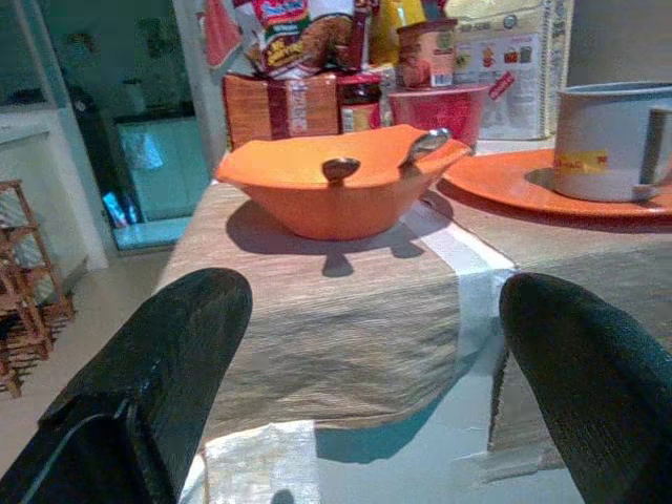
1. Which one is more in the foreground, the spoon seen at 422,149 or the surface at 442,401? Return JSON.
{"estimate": "spoon seen at 422,149"}
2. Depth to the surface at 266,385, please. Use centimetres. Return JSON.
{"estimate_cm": 25.3}
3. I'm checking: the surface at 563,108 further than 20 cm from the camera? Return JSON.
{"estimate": true}
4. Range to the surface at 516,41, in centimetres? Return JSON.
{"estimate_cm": 54.5}
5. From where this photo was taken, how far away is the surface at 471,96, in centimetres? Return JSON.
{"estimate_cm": 49.7}
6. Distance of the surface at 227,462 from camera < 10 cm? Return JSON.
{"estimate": false}
